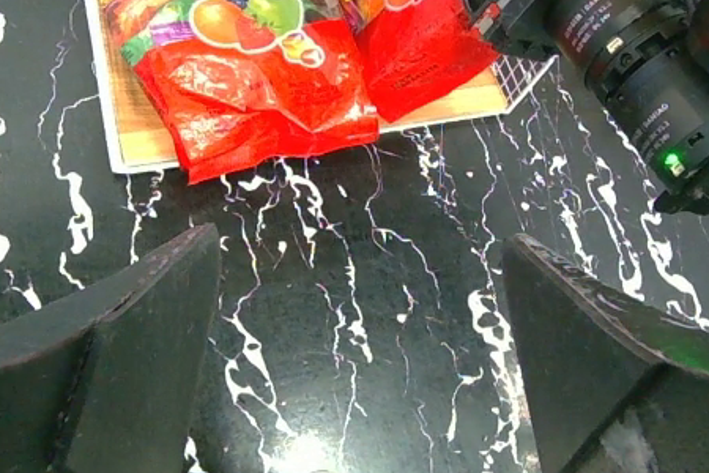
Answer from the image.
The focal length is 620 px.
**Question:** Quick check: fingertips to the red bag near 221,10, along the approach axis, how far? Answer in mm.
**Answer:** 237mm

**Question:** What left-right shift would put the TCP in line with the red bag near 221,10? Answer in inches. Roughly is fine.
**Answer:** left 4in

